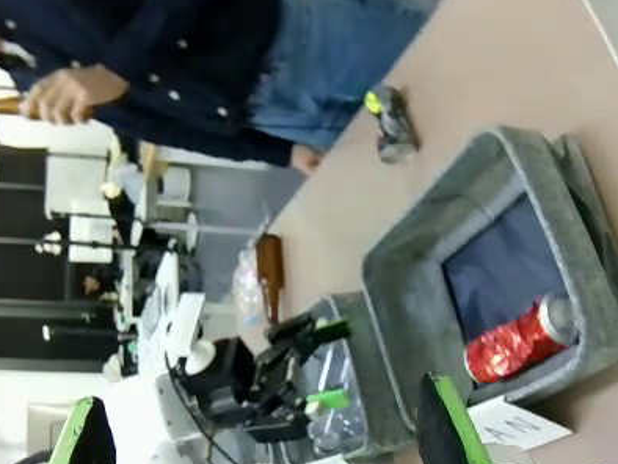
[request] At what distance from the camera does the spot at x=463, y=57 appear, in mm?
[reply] Looks like 670 mm.
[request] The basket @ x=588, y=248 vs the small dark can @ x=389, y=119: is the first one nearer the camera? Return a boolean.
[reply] True
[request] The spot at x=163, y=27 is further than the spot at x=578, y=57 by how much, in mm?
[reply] The spot at x=163, y=27 is 337 mm farther back.
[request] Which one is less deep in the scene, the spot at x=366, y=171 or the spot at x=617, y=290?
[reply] The nearer one is the spot at x=617, y=290.
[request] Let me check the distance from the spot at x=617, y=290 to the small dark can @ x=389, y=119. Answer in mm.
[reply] Best guess: 426 mm.
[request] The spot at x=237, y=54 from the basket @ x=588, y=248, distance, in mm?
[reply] Roughly 682 mm.
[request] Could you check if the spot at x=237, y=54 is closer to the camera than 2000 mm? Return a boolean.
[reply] True
